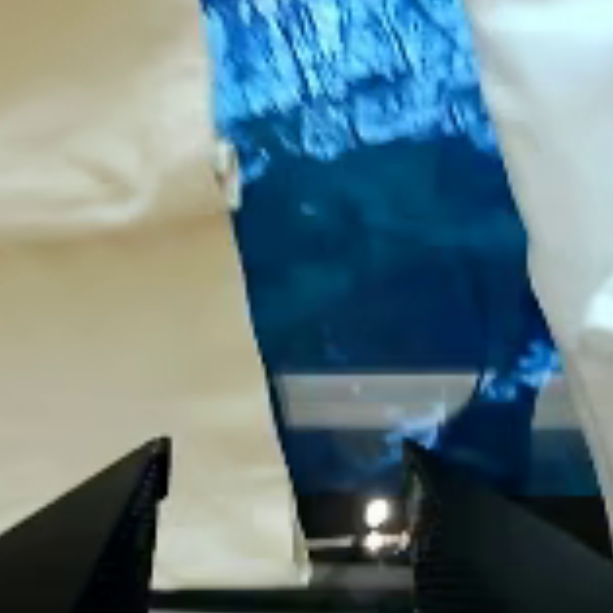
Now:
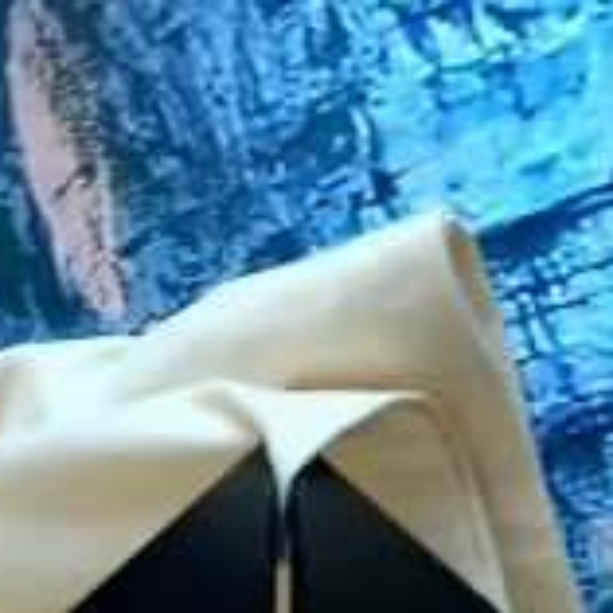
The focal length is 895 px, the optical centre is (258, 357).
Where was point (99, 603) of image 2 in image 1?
on the gripper
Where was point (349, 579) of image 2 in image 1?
on the gripper
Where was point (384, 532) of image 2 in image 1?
on the gripper
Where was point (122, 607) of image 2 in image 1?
on the gripper
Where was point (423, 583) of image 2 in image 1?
on the gripper
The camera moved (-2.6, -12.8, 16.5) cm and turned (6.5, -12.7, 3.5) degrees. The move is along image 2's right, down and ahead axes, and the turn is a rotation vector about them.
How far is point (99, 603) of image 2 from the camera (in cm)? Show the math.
Match in image 1: it moves with the camera, so can't triangulate
Depth by eye ≈ 10.3 cm
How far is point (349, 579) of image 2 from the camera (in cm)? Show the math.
Match in image 1: it moves with the camera, so can't triangulate
Depth by eye ≈ 11.2 cm
